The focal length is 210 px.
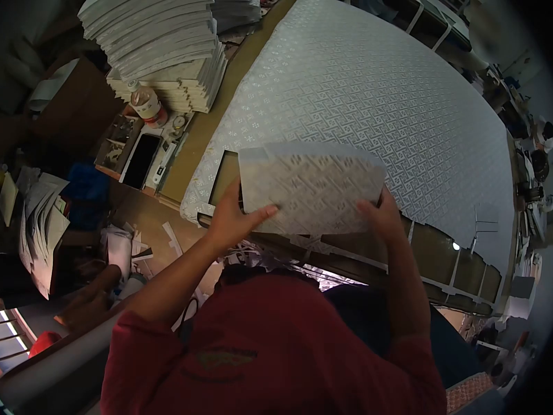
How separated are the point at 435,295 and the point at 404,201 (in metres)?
0.346

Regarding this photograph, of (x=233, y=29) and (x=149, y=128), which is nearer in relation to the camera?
(x=149, y=128)

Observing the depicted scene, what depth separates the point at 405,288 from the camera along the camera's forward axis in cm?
32.0

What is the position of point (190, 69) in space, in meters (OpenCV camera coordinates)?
(-0.194, -0.328, 0.394)

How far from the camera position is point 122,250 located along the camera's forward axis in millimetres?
1190

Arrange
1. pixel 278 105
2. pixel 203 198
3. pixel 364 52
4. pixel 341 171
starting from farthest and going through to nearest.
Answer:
1. pixel 364 52
2. pixel 278 105
3. pixel 203 198
4. pixel 341 171

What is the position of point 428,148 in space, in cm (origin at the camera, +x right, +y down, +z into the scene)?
(51.8, -19.0, 56.0)

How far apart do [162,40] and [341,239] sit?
2.151ft

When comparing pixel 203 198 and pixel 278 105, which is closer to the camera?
pixel 203 198

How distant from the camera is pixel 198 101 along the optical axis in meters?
0.475

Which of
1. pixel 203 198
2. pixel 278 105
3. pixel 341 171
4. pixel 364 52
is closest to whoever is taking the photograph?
pixel 341 171

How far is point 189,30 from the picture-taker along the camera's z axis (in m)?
0.321

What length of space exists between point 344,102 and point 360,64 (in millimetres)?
220

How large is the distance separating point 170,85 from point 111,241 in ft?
4.355

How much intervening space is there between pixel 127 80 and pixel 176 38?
0.179 m

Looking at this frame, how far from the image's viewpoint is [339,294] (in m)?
0.748

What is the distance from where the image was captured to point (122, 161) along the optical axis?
1.585ft

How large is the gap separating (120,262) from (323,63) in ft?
5.443

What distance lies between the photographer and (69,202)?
0.592m

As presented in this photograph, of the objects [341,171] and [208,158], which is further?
[208,158]

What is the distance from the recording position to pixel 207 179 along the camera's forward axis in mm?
489

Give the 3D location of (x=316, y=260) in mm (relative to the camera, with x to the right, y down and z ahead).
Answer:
(99, 128, 495)

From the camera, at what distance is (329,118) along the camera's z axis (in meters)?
0.539
